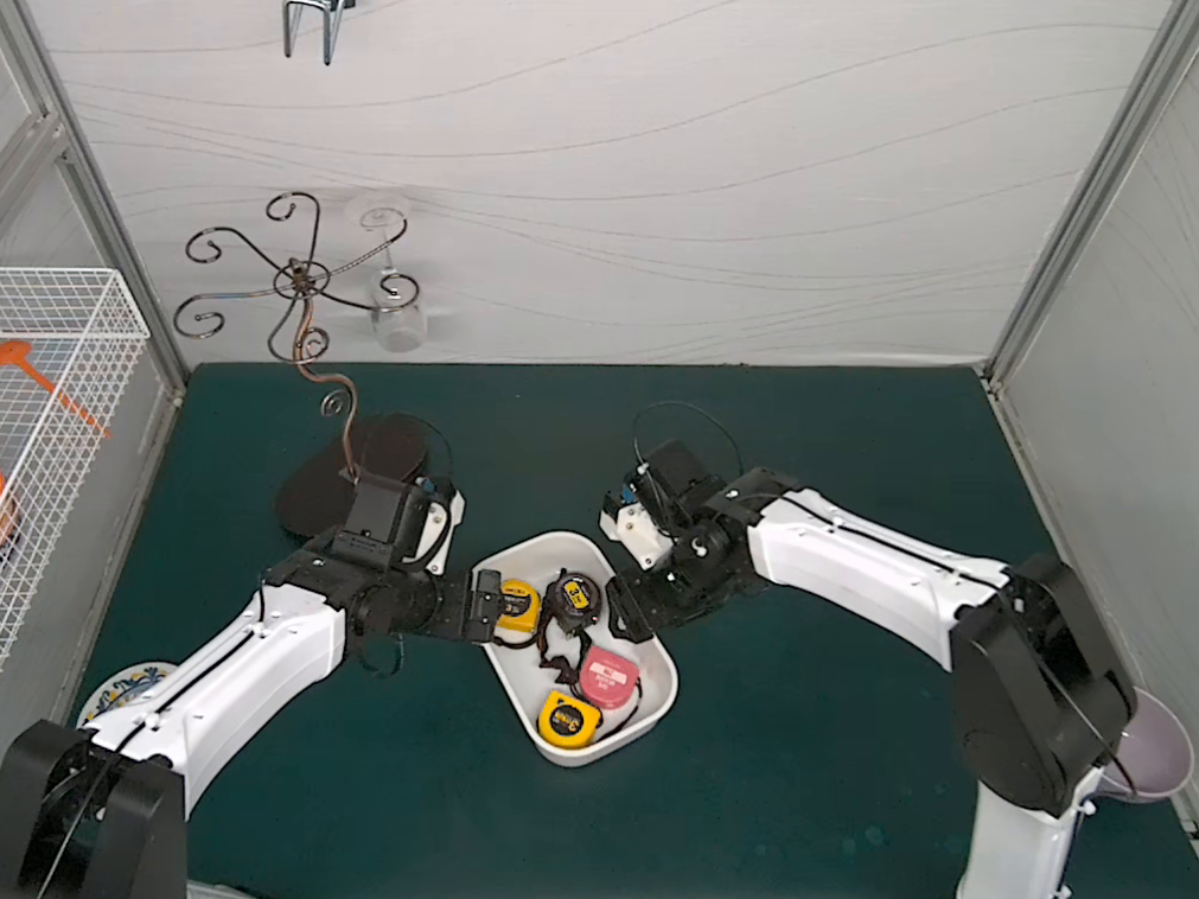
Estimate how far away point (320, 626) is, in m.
0.59
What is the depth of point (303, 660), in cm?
57.3
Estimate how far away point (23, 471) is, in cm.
62.3
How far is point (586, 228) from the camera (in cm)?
110.2
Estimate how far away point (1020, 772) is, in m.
0.51
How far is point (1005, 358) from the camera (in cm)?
123.5
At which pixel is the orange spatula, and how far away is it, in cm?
(14, 355), 79.5 cm
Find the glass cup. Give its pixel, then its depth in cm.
(399, 323), 102.7 cm
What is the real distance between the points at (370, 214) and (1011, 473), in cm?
85.8
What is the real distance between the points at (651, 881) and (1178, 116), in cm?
96.9
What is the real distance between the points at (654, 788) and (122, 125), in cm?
91.8
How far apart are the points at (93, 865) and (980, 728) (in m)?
0.49
